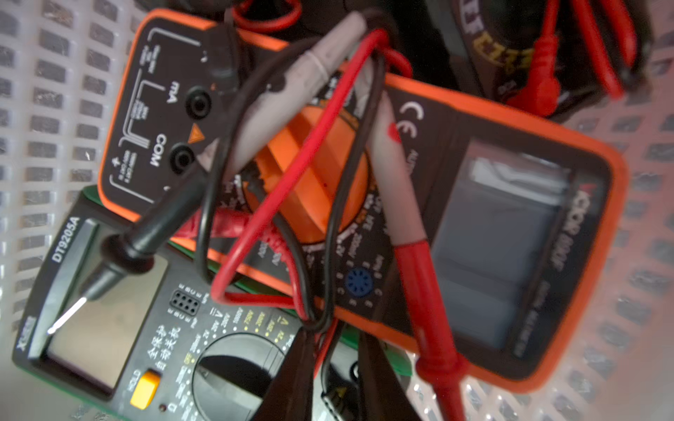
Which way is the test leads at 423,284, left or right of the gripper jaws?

Right.

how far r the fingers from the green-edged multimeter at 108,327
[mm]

103 millimetres.

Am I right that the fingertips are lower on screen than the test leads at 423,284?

Yes.

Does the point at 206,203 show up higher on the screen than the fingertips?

Yes.

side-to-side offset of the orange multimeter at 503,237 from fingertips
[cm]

Right by 5.1 centimetres.

